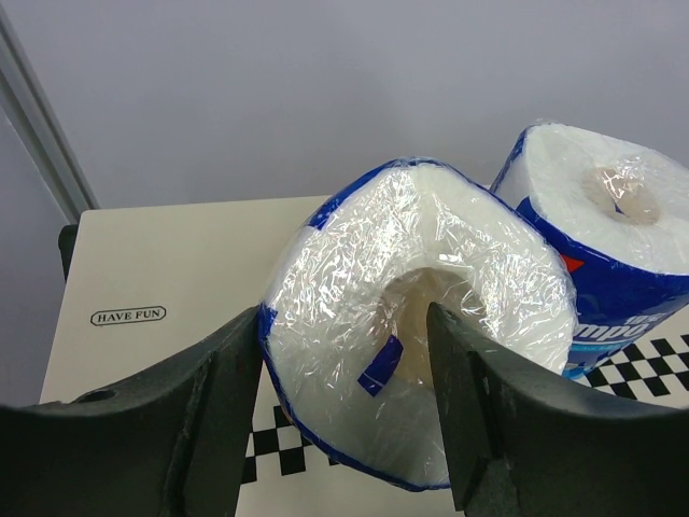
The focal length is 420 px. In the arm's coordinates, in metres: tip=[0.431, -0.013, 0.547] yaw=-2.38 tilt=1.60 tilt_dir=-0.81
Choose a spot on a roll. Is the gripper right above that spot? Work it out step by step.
Roll: at (412, 236)
Where the gripper would land: (345, 312)
Error right in the picture ~ 0.019 m
Error up in the picture ~ 0.011 m
Picture right, in the arm's axes = (cos(yaw), sin(yaw)) = (cos(-2.38), sin(-2.38)) = (-0.724, -0.690)
Picture up, in the arm's axes = (-sin(yaw), cos(yaw)) = (0.690, -0.724)
Move = error right * picture right + error up * picture up = 0.019 * (-0.724, -0.690) + 0.011 * (0.690, -0.724) = (-0.006, -0.021) m
Target = tip + move = (0.431, -0.013) + (-0.006, -0.021) = (0.425, -0.034) m
Length of the move = sqrt((-0.006)**2 + (-0.021)**2) = 0.022 m
Lined up (within 0.02 m)? 0.022 >= 0.02, so no
